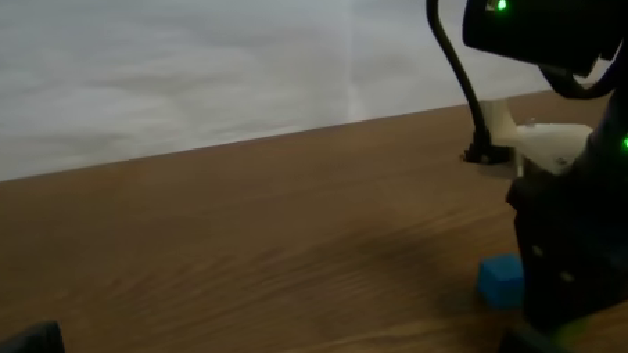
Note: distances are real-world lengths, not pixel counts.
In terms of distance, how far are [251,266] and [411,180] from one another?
0.22 meters

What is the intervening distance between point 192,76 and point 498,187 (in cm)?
39.8

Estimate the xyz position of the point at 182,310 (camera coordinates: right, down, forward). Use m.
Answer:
(-0.105, 0.107, 0.348)

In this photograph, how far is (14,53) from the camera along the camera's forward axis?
0.51 metres

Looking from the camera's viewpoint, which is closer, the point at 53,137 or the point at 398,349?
the point at 398,349

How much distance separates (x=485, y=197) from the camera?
1.593 feet

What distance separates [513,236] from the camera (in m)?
0.42

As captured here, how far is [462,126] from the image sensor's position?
0.65 meters

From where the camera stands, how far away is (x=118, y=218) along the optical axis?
1.555ft

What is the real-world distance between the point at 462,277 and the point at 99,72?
48.0 centimetres

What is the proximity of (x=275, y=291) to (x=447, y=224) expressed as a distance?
7.22 inches

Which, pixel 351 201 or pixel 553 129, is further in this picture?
pixel 351 201

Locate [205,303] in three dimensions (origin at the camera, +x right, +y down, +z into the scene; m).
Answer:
(-0.087, 0.103, 0.354)

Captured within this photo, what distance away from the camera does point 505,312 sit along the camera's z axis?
341 millimetres

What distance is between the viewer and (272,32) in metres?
0.60

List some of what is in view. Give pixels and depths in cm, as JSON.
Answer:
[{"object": "blue cube", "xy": [501, 281], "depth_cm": 33.7}, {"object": "white wall", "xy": [118, 50], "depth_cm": 54.7}]

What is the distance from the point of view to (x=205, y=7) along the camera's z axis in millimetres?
557

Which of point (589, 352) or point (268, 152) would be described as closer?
point (589, 352)
